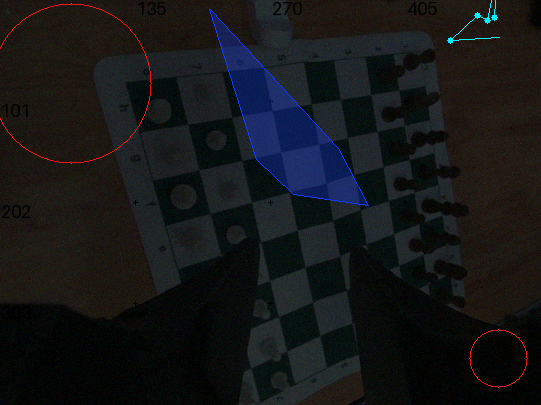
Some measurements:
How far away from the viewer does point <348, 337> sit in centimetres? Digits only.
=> 37.0
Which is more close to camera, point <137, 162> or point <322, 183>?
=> point <137, 162>
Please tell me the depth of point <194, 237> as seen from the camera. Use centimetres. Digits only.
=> 30.5
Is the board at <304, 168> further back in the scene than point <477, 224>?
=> No
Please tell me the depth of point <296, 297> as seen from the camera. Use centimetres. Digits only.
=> 34.6
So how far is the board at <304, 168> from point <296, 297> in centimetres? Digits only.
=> 12.2
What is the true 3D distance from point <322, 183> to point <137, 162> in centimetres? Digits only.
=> 16.2
